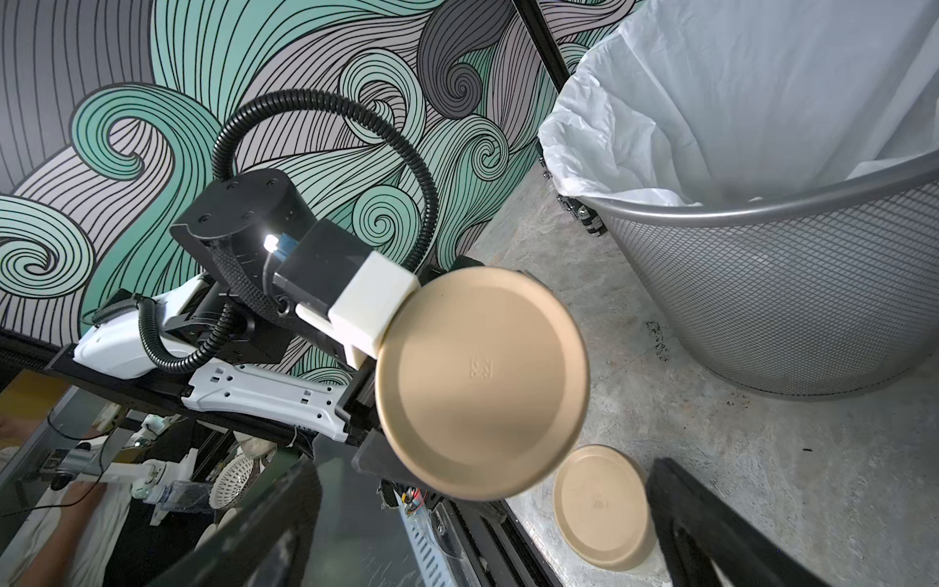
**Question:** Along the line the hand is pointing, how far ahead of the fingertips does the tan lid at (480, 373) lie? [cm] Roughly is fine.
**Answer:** Roughly 3 cm

